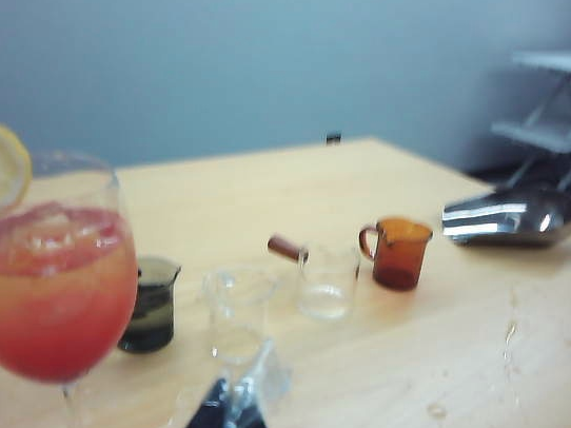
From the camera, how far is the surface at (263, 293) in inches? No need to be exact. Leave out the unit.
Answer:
19
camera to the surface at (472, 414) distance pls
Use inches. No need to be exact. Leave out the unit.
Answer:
15
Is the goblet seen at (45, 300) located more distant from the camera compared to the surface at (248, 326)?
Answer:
Nope.
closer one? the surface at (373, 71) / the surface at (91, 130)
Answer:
surface at (91, 130)
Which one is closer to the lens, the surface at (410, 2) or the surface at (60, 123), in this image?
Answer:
surface at (60, 123)
